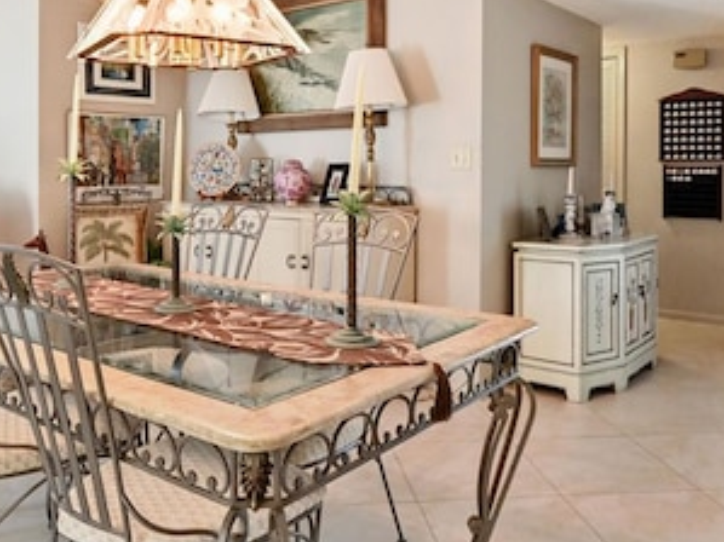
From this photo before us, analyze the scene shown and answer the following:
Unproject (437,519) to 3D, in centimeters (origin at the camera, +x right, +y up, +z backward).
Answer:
(23, -79, -250)

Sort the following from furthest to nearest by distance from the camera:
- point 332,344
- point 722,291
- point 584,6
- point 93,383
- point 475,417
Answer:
point 722,291
point 584,6
point 475,417
point 332,344
point 93,383

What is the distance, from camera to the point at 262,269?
4021 millimetres

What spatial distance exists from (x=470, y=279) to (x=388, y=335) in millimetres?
1963

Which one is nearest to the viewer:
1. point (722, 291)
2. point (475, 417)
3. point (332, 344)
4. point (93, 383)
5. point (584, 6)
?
point (93, 383)

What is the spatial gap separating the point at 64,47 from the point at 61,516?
332 cm

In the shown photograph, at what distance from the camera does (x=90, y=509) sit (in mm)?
1545

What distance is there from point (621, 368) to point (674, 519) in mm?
1371

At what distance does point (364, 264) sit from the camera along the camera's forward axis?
3534 mm

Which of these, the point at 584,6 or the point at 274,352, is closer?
the point at 274,352

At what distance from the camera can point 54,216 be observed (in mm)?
4193

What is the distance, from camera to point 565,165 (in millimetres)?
4414

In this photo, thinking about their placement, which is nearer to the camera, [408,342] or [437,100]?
[408,342]

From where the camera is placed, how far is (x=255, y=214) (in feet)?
13.1

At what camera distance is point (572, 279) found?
3.64 metres

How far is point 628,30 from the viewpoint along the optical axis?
4936 millimetres

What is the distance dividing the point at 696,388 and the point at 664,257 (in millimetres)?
1974

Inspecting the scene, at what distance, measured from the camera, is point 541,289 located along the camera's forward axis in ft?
12.3

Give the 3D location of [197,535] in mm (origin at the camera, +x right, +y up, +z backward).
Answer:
(-317, -496, -1432)

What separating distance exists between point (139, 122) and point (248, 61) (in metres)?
2.55

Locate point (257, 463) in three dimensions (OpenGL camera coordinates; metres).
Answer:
(-0.18, -0.31, -1.24)

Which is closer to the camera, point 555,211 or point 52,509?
point 52,509

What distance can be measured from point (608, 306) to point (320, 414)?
111 inches
